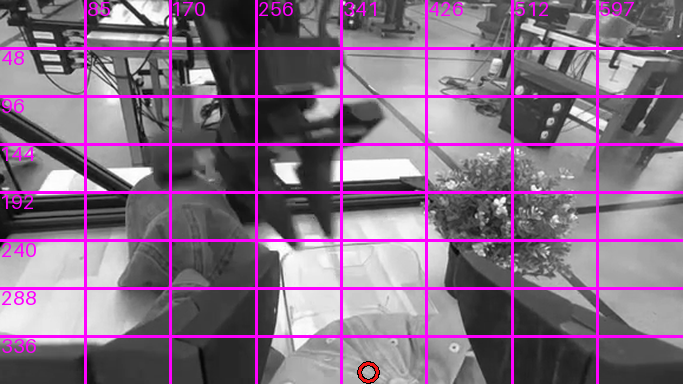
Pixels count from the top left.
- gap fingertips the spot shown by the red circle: 19.7 cm
